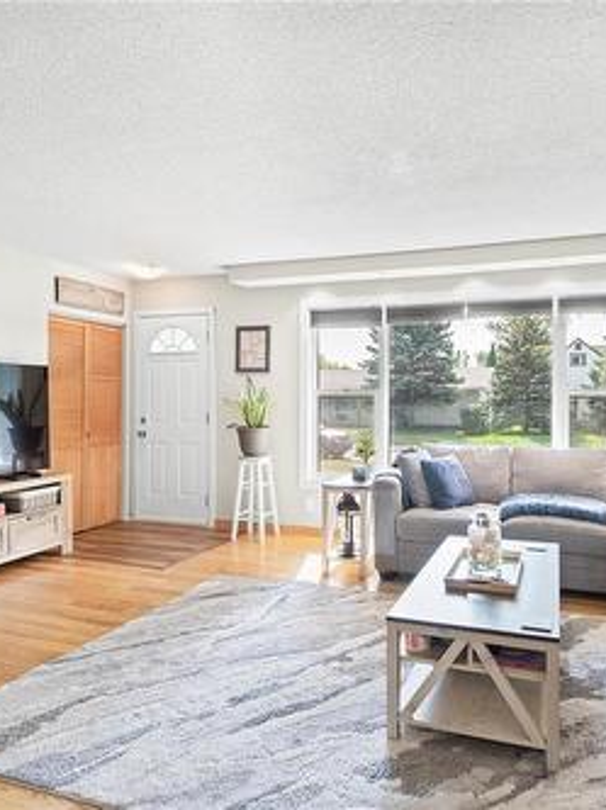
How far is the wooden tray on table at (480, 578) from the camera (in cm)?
224.4
